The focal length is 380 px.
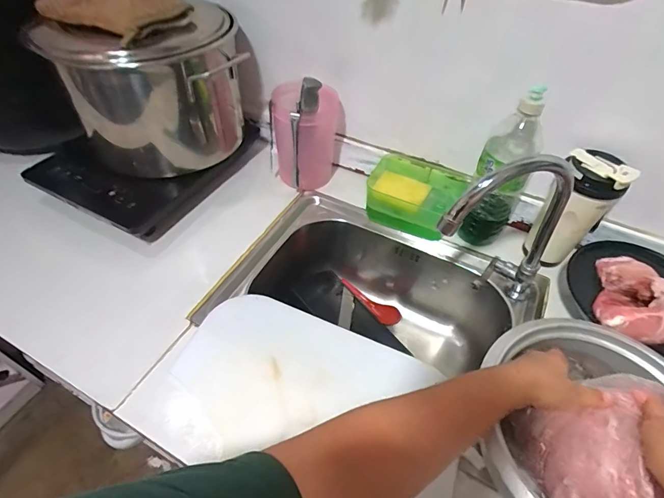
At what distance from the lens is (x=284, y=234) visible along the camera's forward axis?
0.687 metres

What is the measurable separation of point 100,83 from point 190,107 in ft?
0.443

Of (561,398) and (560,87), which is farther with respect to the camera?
(560,87)

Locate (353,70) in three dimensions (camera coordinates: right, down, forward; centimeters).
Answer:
(3.7, -29.9, 64.3)

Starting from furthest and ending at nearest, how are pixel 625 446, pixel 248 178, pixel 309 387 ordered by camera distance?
pixel 248 178 > pixel 309 387 > pixel 625 446

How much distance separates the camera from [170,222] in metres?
0.673

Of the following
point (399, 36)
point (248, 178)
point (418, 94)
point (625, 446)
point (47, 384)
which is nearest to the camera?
point (625, 446)

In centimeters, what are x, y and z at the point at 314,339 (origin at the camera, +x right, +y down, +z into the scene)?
(-2.5, 12.7, 53.8)

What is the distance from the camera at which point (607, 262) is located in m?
0.550

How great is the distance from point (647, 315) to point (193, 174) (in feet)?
2.284

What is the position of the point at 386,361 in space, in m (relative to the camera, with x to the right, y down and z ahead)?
(0.076, 0.156, 0.532)

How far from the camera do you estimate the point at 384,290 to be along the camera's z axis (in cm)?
81.6

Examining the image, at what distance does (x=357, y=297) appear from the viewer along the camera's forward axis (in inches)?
30.47

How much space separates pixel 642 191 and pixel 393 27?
17.88 inches

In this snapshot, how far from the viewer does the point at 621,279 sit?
0.528 meters

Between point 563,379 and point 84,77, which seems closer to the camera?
point 563,379

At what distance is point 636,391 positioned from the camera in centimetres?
39.1

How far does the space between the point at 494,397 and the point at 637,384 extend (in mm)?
182

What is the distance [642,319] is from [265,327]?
1.563 feet

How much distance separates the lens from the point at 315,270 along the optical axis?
749 millimetres

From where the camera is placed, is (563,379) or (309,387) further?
(309,387)

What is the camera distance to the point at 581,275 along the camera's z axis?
58.0 centimetres

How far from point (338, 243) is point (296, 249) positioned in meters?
0.087
